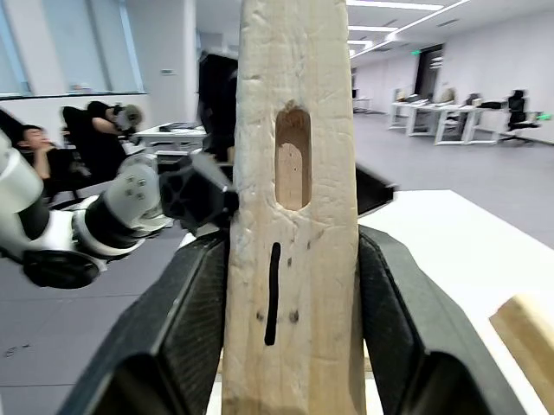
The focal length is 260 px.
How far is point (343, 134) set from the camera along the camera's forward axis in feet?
0.268

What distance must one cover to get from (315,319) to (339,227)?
2.7 cm

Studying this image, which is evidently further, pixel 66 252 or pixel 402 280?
pixel 66 252

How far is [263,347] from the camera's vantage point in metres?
0.074

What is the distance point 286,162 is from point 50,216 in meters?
0.281

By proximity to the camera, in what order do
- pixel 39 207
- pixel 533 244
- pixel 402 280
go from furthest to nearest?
pixel 533 244
pixel 39 207
pixel 402 280

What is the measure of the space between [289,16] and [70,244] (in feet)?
0.921

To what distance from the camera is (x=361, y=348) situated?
0.075 m

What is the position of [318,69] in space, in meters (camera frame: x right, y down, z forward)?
(0.010, -0.048, 0.085)

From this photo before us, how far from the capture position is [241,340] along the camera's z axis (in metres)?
0.075

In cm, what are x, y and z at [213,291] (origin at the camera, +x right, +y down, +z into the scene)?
(-2.1, 2.0, 7.3)

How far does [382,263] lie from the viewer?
68 mm

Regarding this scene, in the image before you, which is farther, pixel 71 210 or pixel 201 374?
pixel 71 210

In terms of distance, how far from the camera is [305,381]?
0.242 ft

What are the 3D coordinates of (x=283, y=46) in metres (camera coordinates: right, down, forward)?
(-0.001, -0.058, 0.087)

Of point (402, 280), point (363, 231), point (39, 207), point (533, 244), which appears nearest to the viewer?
point (402, 280)

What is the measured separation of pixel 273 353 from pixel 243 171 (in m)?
0.054

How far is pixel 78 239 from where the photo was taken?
0.828 ft

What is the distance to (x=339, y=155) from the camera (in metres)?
0.081

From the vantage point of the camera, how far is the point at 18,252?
238 mm

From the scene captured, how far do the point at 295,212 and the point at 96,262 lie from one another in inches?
10.77

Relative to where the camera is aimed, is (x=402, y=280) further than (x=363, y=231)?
No
